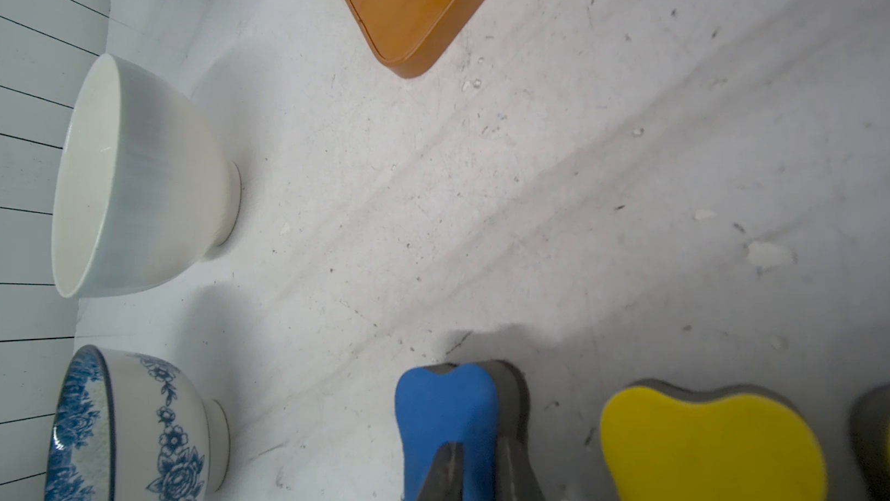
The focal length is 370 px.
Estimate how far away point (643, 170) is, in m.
0.102
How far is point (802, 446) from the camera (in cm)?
6.5
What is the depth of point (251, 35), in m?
0.247
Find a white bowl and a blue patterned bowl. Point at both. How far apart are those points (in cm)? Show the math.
White bowl: pixel (148, 184), depth ≈ 16.9 cm
Blue patterned bowl: pixel (140, 441), depth ≈ 15.4 cm
Offset in the image plane ≈ 10.4 cm
Depth offset = 16.9 − 15.4 = 1.5 cm
Total distance = √(offset in the image plane² + depth offset²) = √(10.4² + 1.5²) = 10.5 cm
